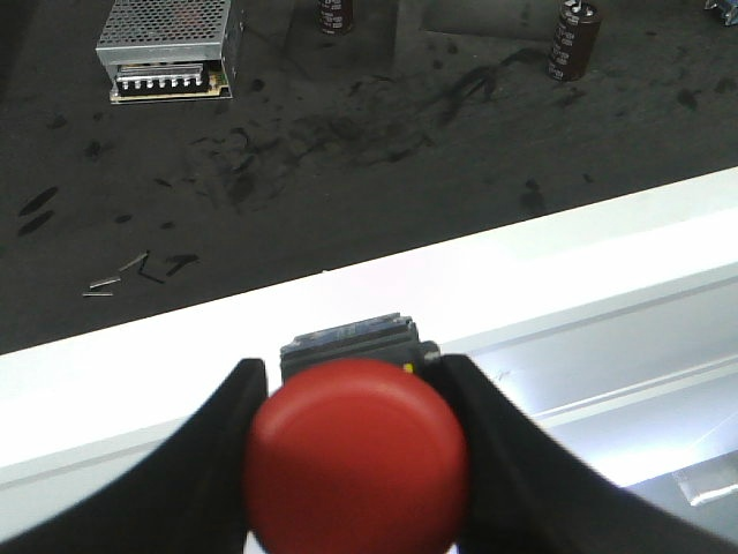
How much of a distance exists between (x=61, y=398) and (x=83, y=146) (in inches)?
8.48

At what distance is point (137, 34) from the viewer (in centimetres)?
44.6

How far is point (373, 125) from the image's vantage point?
0.43 meters

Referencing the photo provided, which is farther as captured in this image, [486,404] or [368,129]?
[368,129]

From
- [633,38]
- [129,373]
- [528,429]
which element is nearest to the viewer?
[528,429]

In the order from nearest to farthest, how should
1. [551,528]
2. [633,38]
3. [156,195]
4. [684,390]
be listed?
1. [551,528]
2. [156,195]
3. [633,38]
4. [684,390]

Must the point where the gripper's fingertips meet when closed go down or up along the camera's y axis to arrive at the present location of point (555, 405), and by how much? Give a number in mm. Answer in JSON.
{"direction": "down", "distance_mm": 97}

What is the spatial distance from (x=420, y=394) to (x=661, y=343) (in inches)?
15.44

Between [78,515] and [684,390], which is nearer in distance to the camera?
[78,515]

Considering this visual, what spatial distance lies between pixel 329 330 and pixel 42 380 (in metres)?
0.22

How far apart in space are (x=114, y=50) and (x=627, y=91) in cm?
38.8

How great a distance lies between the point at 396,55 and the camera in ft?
1.56

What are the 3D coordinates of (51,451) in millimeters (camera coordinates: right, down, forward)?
(-146, 96, 277)

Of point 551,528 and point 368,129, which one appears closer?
point 551,528

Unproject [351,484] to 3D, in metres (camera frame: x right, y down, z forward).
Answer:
(-0.001, 0.035, 0.088)

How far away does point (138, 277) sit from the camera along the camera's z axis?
0.35 meters

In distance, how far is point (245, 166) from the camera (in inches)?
16.07

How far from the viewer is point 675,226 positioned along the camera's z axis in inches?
13.10

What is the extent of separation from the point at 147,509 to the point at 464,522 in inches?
2.24

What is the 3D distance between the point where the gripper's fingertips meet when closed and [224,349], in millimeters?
194

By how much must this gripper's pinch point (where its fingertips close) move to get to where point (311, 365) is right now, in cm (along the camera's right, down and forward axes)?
(-1.0, -0.5, 0.5)

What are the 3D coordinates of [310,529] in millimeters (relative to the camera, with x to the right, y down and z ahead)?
(-7, 41, 87)

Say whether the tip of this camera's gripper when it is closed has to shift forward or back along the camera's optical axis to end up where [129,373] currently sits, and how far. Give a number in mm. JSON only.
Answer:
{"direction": "forward", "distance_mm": 175}

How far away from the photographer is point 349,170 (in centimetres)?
40.1

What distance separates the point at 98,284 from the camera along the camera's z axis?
0.35 meters

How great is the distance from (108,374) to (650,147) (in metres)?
0.37

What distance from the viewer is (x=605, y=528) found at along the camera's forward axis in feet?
0.21
